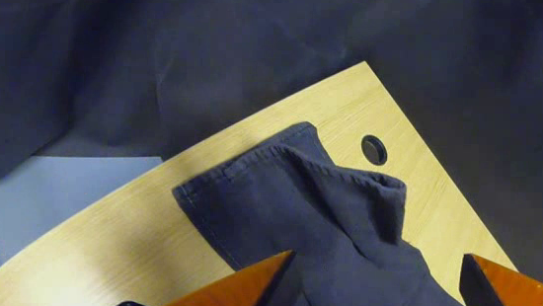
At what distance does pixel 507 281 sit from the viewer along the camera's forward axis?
8.9cm

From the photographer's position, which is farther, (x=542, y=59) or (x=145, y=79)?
(x=145, y=79)

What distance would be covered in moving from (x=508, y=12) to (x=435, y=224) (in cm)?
43.8

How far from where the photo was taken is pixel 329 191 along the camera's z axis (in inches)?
11.22

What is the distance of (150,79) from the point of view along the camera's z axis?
2.347 ft

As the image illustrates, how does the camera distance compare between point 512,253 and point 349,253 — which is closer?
point 349,253

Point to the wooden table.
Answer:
(98, 241)

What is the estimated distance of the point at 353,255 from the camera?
0.38 m

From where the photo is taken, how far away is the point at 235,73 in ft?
2.33

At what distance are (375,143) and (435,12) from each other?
278mm

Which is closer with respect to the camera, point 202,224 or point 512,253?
point 202,224

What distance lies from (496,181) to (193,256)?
542mm

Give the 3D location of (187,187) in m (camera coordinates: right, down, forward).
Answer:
(-0.093, 0.041, 0.332)

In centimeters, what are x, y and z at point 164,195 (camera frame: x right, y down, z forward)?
(-11.9, 5.2, 32.9)

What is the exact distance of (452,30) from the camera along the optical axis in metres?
0.39

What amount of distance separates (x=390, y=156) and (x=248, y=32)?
413mm

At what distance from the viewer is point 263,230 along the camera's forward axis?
34.8cm

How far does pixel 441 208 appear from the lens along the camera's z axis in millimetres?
539
